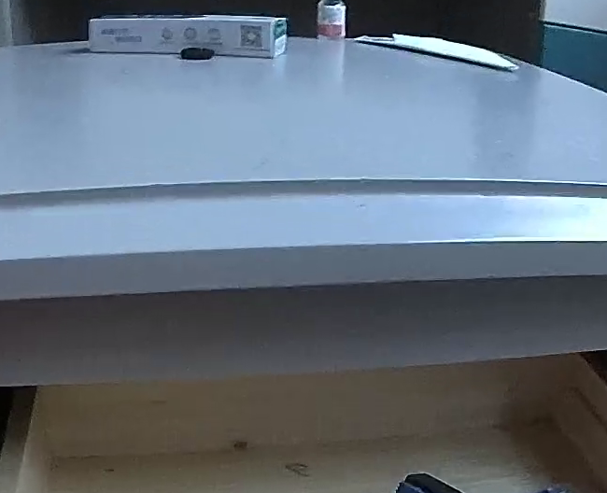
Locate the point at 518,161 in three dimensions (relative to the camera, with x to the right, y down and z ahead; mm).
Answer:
(78, -31, 244)

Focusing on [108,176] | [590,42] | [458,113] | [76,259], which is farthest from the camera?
[590,42]

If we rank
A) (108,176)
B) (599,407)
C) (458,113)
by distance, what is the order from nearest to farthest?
(108,176) → (458,113) → (599,407)

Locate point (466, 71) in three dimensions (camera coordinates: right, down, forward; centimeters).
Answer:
(10.9, -11.4, 44.3)

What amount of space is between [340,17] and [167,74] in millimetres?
227

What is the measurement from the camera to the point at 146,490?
32.9 centimetres

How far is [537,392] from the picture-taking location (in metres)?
0.390

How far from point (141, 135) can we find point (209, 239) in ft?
0.245

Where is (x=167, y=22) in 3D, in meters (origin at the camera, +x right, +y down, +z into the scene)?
(-0.084, -0.148, 0.440)

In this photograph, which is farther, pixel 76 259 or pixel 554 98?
pixel 554 98

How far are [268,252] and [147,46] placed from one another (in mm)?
303

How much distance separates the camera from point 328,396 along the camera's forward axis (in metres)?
0.365

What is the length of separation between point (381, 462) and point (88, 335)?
208 millimetres

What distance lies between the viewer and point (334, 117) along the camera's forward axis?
28.2 centimetres

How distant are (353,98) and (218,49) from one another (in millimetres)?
149

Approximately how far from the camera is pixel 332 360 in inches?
9.31

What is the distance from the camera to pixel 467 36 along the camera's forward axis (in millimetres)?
1241

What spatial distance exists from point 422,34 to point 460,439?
48.27 inches

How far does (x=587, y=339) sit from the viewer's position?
25.9 centimetres

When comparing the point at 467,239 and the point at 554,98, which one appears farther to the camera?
the point at 554,98

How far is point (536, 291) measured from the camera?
0.793 ft

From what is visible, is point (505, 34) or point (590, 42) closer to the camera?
point (590, 42)

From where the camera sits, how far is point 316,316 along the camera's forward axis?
22.7 cm
